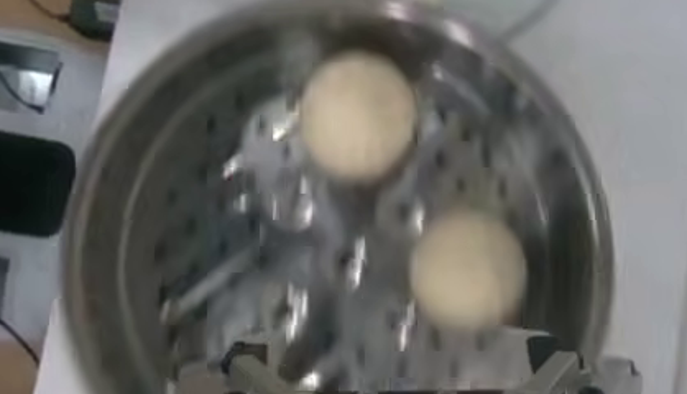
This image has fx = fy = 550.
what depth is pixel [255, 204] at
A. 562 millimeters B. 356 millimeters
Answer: B
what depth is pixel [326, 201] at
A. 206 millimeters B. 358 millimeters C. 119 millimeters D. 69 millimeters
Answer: B
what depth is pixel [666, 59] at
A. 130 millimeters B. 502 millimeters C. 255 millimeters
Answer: B
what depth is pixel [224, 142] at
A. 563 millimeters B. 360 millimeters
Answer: B
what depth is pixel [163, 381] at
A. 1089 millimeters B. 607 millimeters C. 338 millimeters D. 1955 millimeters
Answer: C
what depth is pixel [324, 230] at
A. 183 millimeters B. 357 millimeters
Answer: B
